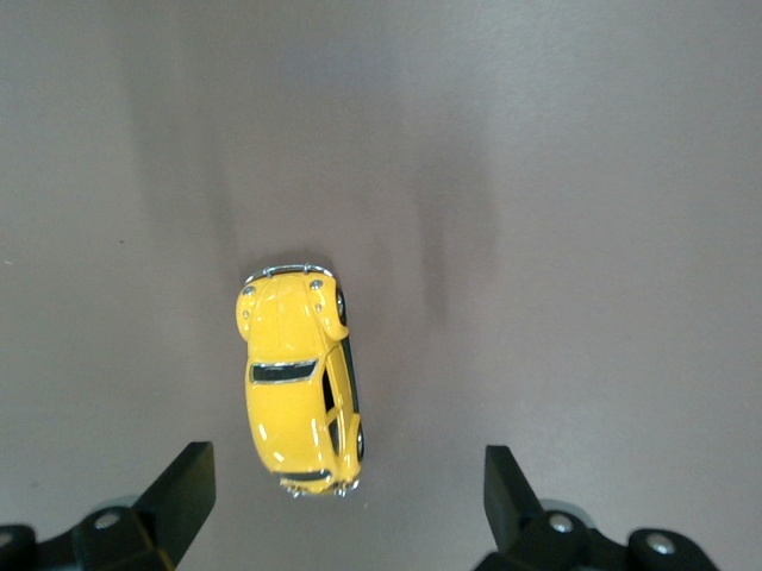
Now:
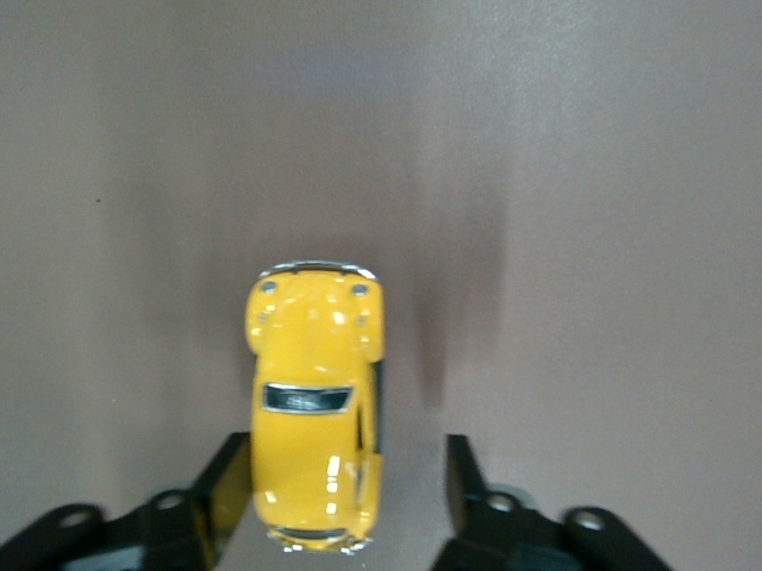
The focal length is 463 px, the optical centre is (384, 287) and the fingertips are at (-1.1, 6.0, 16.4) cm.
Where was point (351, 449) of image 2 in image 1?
[321, 407]
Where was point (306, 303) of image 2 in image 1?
[276, 300]
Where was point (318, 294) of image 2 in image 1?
[284, 292]
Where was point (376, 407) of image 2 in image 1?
[347, 376]
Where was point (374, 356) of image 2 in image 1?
[334, 334]
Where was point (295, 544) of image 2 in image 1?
[301, 489]
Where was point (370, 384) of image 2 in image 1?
[336, 356]
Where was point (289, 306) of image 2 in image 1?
[264, 303]
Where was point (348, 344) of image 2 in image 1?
[310, 327]
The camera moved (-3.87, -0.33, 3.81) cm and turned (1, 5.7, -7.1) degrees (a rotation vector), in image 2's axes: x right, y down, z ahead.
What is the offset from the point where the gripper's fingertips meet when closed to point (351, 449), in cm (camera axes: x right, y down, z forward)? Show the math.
In image 1: (321, 407)
Lens distortion: small
With the camera's turn undone = (321, 407) rotated by (-1, -5.7, 7.1) degrees = (258, 406)
Shift in x = 258 - 351 = -93 px
Pixels from centre = 258 - 384 = -126 px
Depth = (focal length * move right - pixels from centre * move ahead) / shift = (463 * (-3.87) - (-126) * 3.81) / (-93) = (-1791.81 - (-480.06)) / (-93) = -1311.75 / (-93) = 14.1 cm
Right of the camera = (x - centre x) * depth / focal length = (351 - 384) * 14.1 / 463 = -1.0 cm
Down from the camera = (y - centre y) * depth / focal length = (449 - 287) * 14.1 / 463 = 4.9 cm
From the fingertips = (right, down, depth) - fingertips = (-1.0, 4.9, 14.1) - (-1.1, 6.0, 16.4) = (0.1, -1.1, -2.3) cm
Between the fingers? maybe
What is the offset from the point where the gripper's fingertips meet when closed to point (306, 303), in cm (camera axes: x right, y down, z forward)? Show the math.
In image 1: (276, 300)
Lens distortion: small
With the camera's turn undone = (276, 300) rotated by (-1, -5.7, 7.1) degrees = (225, 292)
Shift in x = 225 - 306 = -81 px
Pixels from centre = 225 - 384 = -159 px
Depth = (focal length * move right - pixels from centre * move ahead) / shift = (463 * (-3.87) - (-159) * 3.81) / (-81) = (-1791.81 - (-605.79)) / (-81) = -1186.02 / (-81) = 14.6 cm
Right of the camera = (x - centre x) * depth / focal length = (306 - 384) * 14.6 / 463 = -2.5 cm
Down from the camera = (y - centre y) * depth / focal length = (303 - 287) * 14.6 / 463 = 0.5 cm
From the fingertips = (right, down, depth) - fingertips = (-2.5, 0.5, 14.6) - (-1.1, 6.0, 16.4) = (-1.4, -5.5, -1.8) cm
Between the fingers? no
